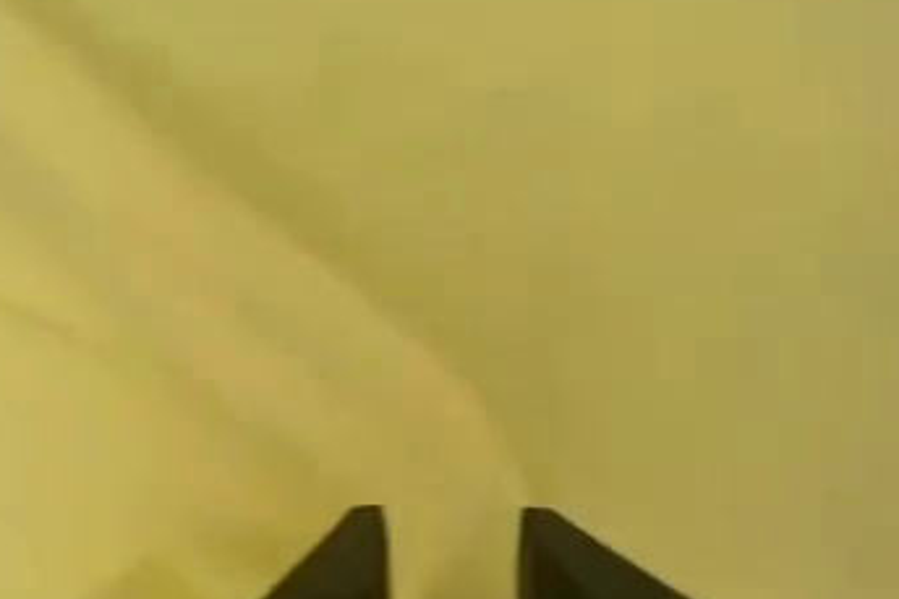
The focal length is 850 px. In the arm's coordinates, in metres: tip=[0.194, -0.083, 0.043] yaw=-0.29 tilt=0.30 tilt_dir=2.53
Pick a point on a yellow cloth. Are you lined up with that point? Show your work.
Yellow cloth: pixel (440, 453)
Spot straight below the gripper: (497, 428)
Gap right in the image ≈ -0.011 m
Gap up in the image ≈ -0.006 m
Image right, in the arm's axes = (cos(yaw), sin(yaw)) = (cos(-0.29), sin(-0.29)) = (0.958, -0.286)
Image up, in the arm's axes = (-sin(yaw), cos(yaw)) = (0.286, 0.958)
Move = gap right × image right + gap up × image up = -0.011 × (0.958, -0.286) + (-0.006) × (0.286, 0.958) = (-0.012, -0.003) m
New position = tip + move = (0.194, -0.083) + (-0.012, -0.003) = (0.182, -0.086) m
Length of the move = √((-0.012)² + (-0.003)²) = 0.012 m
Lined up (within 0.02 m)? 0.012 < 0.02, so yes
